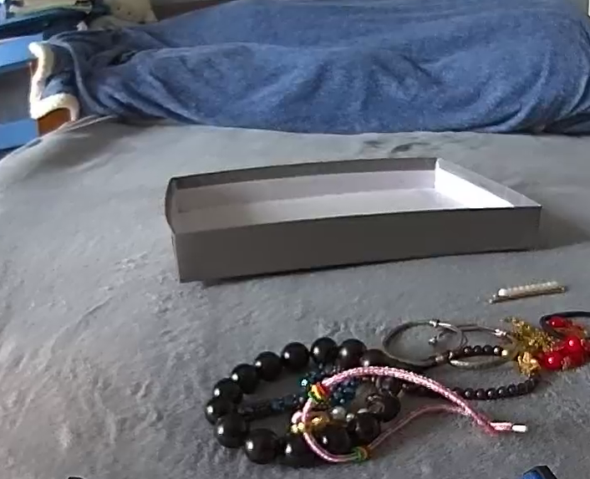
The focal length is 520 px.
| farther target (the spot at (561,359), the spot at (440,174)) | spot at (440,174) |
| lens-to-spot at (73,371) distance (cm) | 26 |
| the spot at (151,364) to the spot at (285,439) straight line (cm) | 10 |
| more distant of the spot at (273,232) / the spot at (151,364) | spot at (273,232) |
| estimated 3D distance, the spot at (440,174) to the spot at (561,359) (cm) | 34 |
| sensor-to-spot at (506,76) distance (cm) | 104 |
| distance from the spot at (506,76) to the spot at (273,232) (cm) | 92 |
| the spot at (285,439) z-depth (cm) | 19 |
